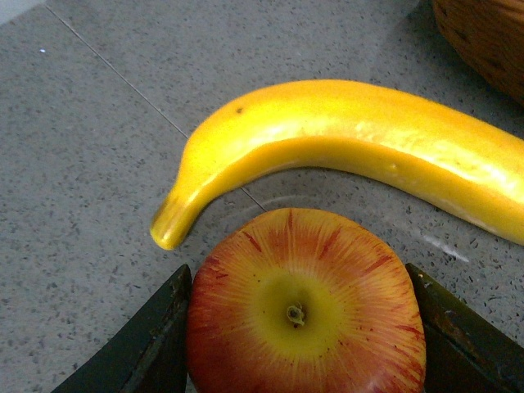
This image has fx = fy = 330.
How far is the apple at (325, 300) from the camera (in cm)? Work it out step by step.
Physical size ≈ 5.3 cm
Endpoints: (190, 300), (415, 300)
Apparent size = 415 − 190 = 225 px
Depth = focal length × physical size ÷ apparent size = 330 × 5.3 ÷ 225 = 7.8 cm
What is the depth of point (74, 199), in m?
0.177
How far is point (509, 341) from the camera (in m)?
0.067
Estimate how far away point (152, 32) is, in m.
0.229
